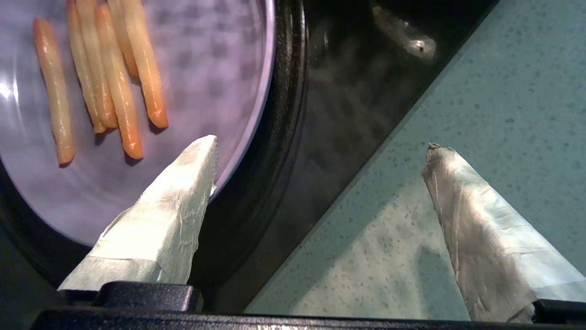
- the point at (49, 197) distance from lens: 0.18 meters.
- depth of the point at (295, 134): 0.16 meters.
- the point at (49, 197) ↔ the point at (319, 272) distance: 0.18 meters.
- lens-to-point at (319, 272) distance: 0.22 meters.
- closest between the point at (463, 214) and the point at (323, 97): The point at (463, 214).
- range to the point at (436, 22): 0.13 meters.
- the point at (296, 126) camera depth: 0.15 meters.
